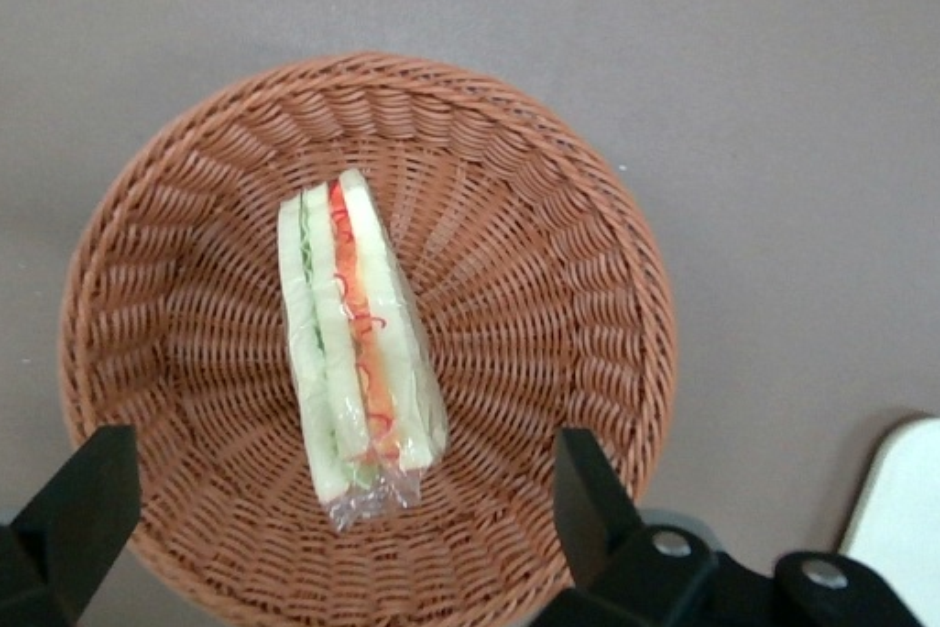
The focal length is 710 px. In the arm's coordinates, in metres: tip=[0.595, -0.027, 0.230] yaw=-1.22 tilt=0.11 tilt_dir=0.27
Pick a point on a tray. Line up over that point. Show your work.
Tray: pixel (931, 514)
Spot straight below the gripper: (370, 319)
Error right in the picture ≈ 0.314 m
Error up in the picture ≈ -0.137 m
Picture right, in the arm's axes = (cos(yaw), sin(yaw)) = (cos(-1.22), sin(-1.22)) = (0.344, -0.939)
Picture up, in the arm's axes = (-sin(yaw), cos(yaw)) = (0.939, 0.344)
Move = error right × picture right + error up × picture up = 0.314 × (0.344, -0.939) + (-0.137) × (0.939, 0.344) = (-0.021, -0.342) m
Goal = tip + move = (0.595, -0.027) + (-0.021, -0.342) = (0.574, -0.369) m
Distance to move = √((-0.021)² + (-0.342)²) = 0.343 m
Lined up before the move (within 0.02 m)? 0.343 ≥ 0.02, so no
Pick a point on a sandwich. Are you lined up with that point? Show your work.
Sandwich: pixel (356, 340)
Spot straight below the gripper: (370, 319)
Error right in the picture ≈ -0.005 m
Error up in the picture ≈ -0.008 m
Picture right, in the arm's axes = (cos(yaw), sin(yaw)) = (cos(-1.22), sin(-1.22)) = (0.344, -0.939)
Picture up, in the arm's axes = (-sin(yaw), cos(yaw)) = (0.939, 0.344)
Move = error right × picture right + error up × picture up = -0.005 × (0.344, -0.939) + (-0.008) × (0.939, 0.344) = (-0.009, 0.002) m
Goal = tip + move = (0.595, -0.027) + (-0.009, 0.002) = (0.586, -0.025) m
Distance to move = √((-0.009)² + 0.002²) = 0.009 m
Lined up (within 0.02 m)? 0.009 < 0.02, so yes
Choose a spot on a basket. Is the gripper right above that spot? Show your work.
Basket: pixel (546, 257)
Spot straight below the gripper: (370, 319)
Error right in the picture ≈ 0.090 m
Error up in the picture ≈ 0.014 m
Picture right, in the arm's axes = (cos(yaw), sin(yaw)) = (cos(-1.22), sin(-1.22)) = (0.344, -0.939)
Picture up, in the arm's axes = (-sin(yaw), cos(yaw)) = (0.939, 0.344)
Move = error right × picture right + error up × picture up = 0.090 × (0.344, -0.939) + 0.014 × (0.939, 0.344) = (0.044, -0.080) m
Goal = tip + move = (0.595, -0.027) + (0.044, -0.080) = (0.639, -0.107) m
Distance to move = √(0.044² + (-0.080)²) = 0.091 m
Lined up (within 0.02 m)? 0.091 ≥ 0.02, so no
